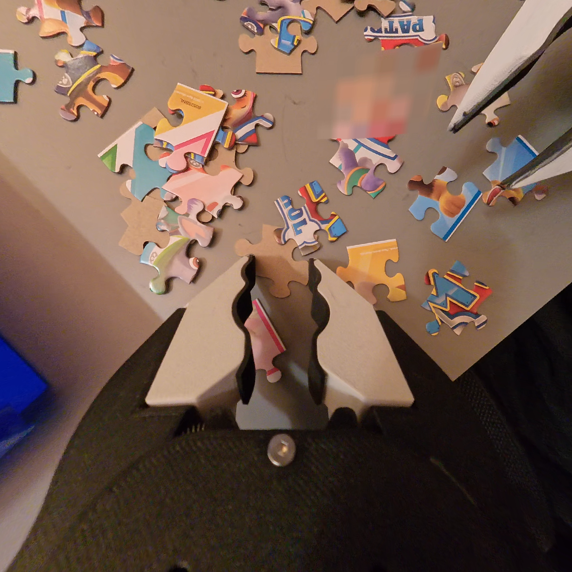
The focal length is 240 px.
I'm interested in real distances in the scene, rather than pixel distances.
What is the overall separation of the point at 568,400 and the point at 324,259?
0.668 feet

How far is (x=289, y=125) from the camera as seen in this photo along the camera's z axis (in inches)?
6.20

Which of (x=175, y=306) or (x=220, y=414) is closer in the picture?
(x=220, y=414)

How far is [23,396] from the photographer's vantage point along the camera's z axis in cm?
12.7

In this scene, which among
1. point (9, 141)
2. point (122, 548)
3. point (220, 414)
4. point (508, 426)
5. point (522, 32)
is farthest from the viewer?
point (508, 426)

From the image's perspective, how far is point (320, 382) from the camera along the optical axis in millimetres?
74

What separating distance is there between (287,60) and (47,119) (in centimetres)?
15.6

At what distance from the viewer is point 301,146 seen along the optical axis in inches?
6.21

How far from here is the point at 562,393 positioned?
0.175 metres

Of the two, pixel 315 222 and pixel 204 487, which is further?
pixel 315 222

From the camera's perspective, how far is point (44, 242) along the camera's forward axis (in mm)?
147

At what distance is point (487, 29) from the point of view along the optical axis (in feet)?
0.546

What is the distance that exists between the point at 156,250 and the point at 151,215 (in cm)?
2.3

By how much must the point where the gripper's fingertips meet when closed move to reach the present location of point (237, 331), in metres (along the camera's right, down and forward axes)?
(-0.017, 0.030, -0.068)

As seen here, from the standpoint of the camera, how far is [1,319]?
0.144 meters

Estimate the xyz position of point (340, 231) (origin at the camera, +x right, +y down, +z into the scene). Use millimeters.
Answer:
(36, -36, 157)

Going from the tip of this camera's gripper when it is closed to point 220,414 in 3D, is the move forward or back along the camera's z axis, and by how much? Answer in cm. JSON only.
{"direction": "back", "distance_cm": 9.3}

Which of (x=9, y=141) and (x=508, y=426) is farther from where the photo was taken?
(x=508, y=426)

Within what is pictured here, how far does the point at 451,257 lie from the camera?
0.160m

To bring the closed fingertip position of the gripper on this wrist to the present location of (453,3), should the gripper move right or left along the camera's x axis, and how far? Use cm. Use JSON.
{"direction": "right", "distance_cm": 11.6}

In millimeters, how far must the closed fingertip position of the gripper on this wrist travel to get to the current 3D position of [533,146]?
189

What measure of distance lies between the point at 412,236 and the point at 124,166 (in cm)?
19.1

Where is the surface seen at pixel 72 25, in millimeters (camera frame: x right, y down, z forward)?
(-134, -164, 151)

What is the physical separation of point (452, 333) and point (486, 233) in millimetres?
71

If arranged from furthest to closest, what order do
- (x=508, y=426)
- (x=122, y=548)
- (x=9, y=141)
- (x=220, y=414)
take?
1. (x=508, y=426)
2. (x=9, y=141)
3. (x=220, y=414)
4. (x=122, y=548)

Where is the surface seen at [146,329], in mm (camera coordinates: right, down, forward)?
(-86, 27, 148)

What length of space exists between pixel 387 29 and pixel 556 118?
133mm
